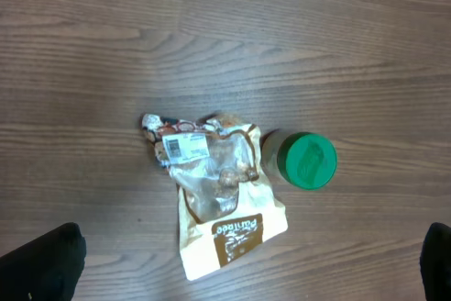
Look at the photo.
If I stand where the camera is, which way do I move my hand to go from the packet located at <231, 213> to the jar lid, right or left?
right
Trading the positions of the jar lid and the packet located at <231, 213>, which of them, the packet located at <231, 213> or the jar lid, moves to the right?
the packet
